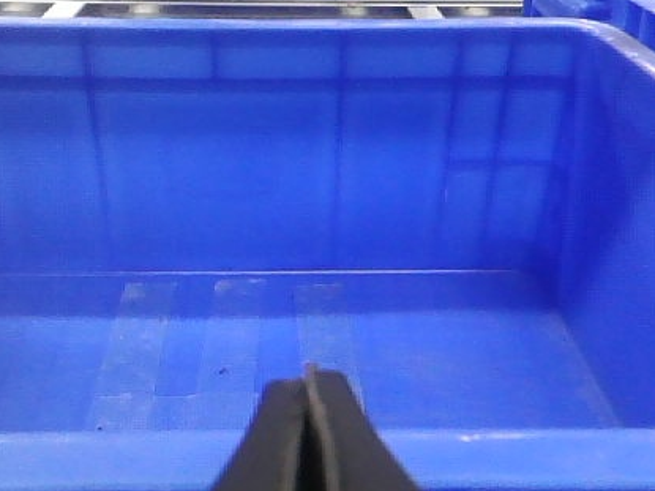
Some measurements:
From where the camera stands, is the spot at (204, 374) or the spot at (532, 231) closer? The spot at (204, 374).
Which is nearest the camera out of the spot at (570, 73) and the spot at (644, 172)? The spot at (644, 172).
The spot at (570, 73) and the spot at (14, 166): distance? About 308 mm.
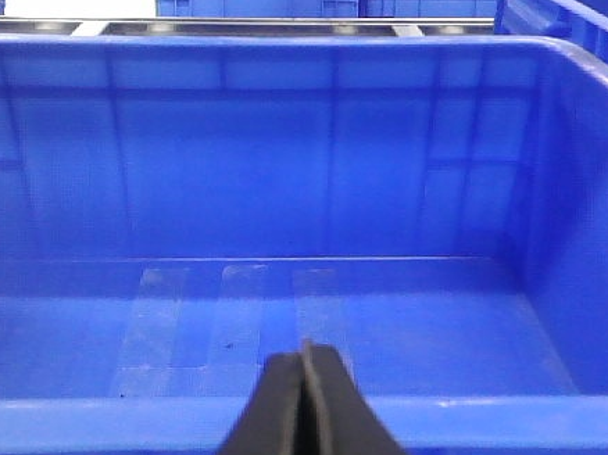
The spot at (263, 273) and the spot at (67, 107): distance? About 163 mm.
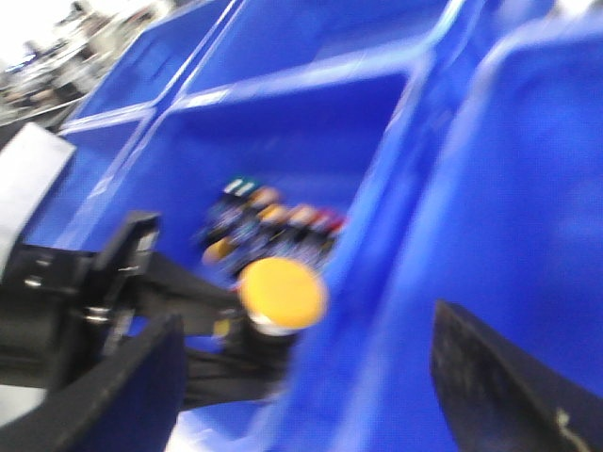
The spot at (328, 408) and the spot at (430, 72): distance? About 231 mm.
